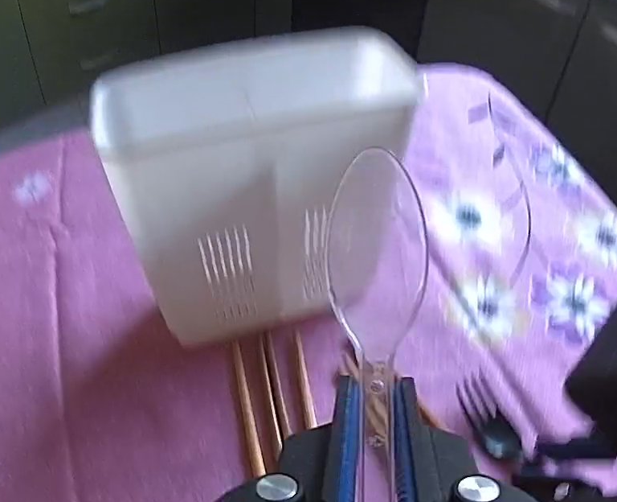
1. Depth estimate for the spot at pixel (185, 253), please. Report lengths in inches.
9.2 inches.
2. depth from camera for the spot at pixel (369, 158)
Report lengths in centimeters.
22.3 centimeters.
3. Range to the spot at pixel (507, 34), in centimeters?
90.7 centimeters.
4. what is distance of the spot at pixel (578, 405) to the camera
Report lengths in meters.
0.125 meters.
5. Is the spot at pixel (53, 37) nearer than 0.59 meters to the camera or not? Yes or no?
No.
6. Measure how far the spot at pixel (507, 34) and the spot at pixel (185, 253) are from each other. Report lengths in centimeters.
93.7 centimeters.
